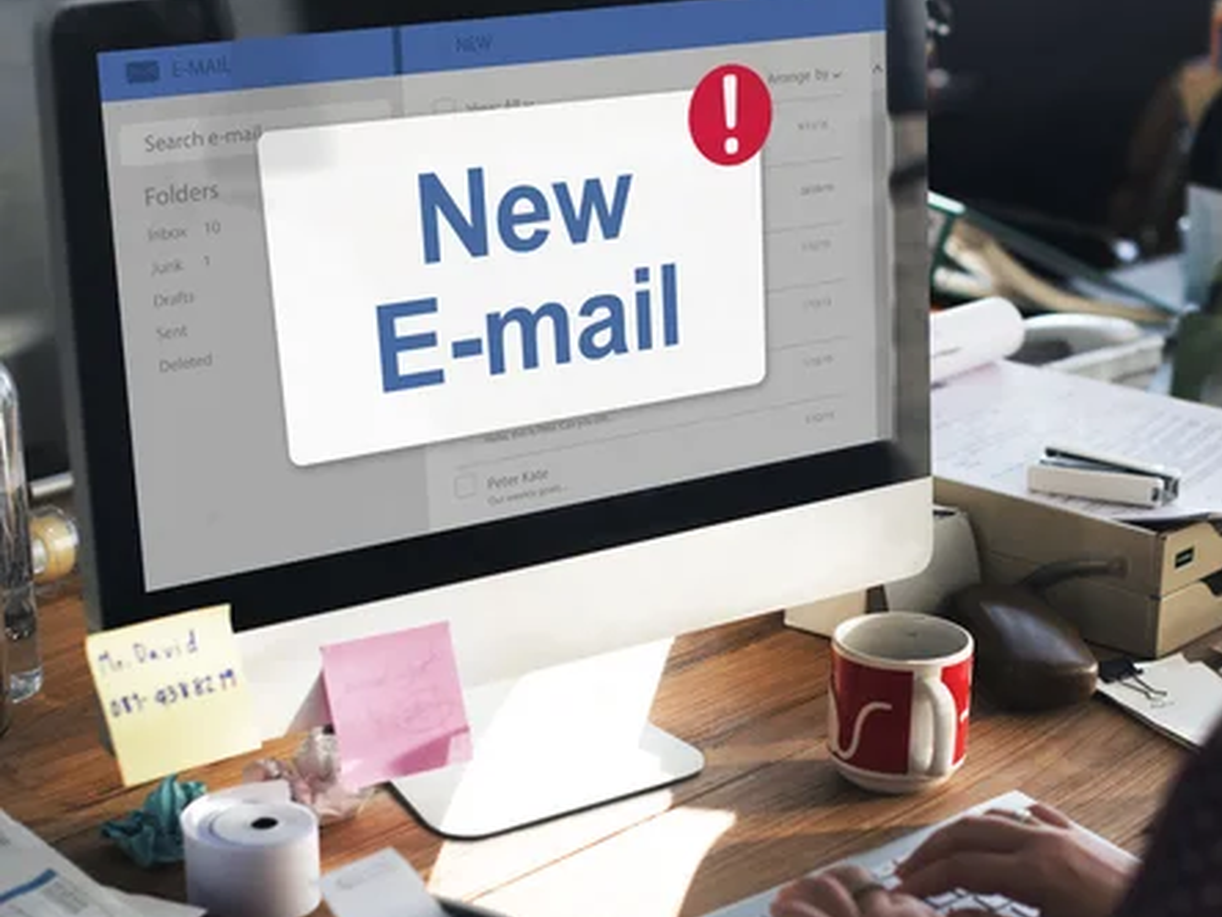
how far is it the printed document at pixel column 1132, row 430 to the monitor stand at pixel column 554, row 747
about 0.50 m
How much distance separates the camera from the printed document at pixel column 1132, row 430?
about 2.08 m
